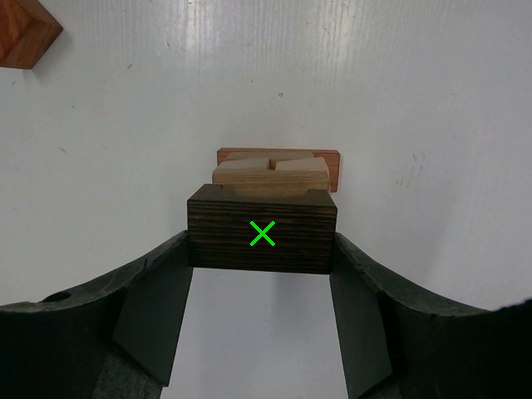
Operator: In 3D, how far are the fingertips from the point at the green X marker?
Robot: Approximately 0.5 inches.
